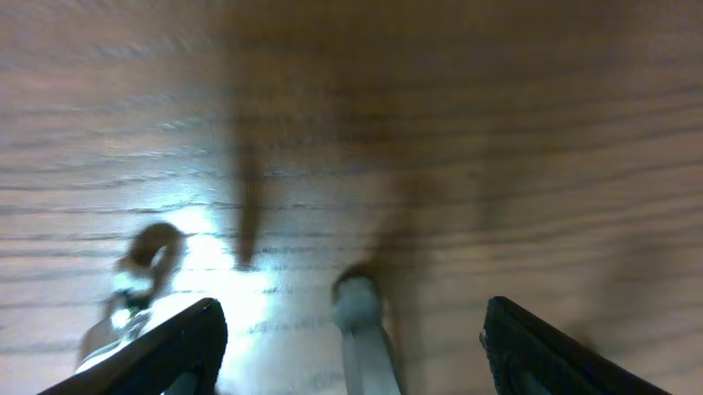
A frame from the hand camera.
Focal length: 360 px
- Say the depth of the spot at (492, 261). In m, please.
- 0.113 m.
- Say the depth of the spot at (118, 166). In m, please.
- 0.093 m.
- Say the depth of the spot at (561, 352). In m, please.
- 0.063 m.
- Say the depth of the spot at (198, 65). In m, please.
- 0.085 m.
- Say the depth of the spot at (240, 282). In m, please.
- 0.109 m.
